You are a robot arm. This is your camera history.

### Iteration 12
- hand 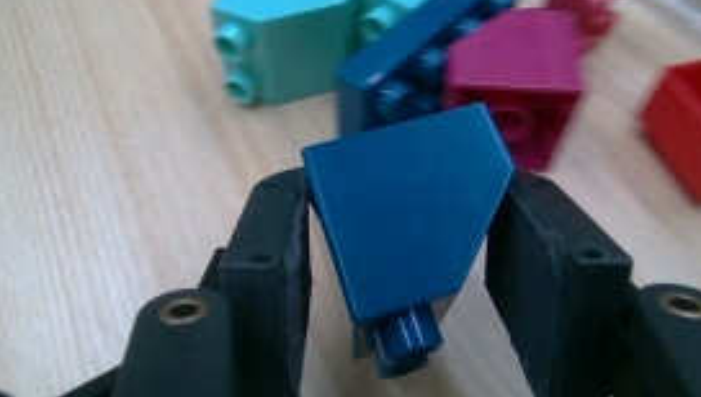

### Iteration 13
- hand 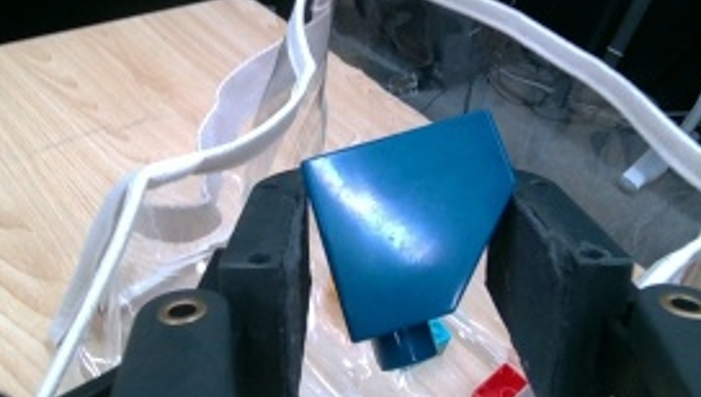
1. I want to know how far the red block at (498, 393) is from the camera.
It's 31.3 cm away.
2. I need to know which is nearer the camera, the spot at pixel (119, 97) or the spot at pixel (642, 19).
I'd say the spot at pixel (119, 97).
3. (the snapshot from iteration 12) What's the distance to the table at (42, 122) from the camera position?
I'd say 16.0 cm.
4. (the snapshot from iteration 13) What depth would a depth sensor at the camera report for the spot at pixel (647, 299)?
Estimated at 6.7 cm.
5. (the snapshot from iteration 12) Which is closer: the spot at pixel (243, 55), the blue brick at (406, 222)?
Should be the blue brick at (406, 222).
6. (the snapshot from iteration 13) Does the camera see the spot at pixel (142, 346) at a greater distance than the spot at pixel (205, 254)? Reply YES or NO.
NO
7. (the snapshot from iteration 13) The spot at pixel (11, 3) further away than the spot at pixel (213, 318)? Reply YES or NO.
YES
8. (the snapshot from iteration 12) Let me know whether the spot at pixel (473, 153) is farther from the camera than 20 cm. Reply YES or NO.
NO
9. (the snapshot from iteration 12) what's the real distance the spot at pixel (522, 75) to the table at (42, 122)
About 13.2 cm apart.
